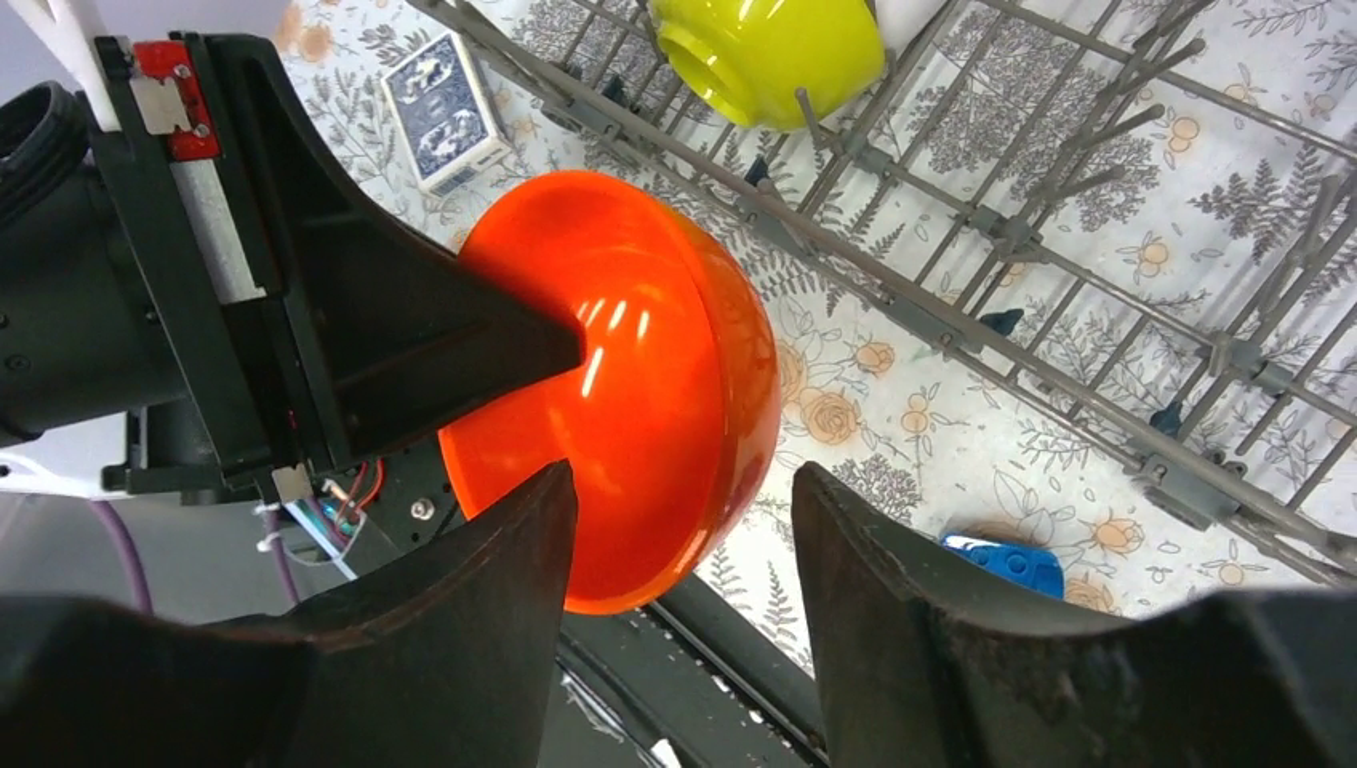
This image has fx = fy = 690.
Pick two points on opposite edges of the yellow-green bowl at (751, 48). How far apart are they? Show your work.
Real span ≈ 9.5 cm
Opposite edges: (671, 65), (884, 65)
Span in the image = 884 - 671 = 213 px
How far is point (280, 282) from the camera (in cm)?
14.9
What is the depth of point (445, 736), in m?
0.069
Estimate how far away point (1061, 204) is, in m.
0.339
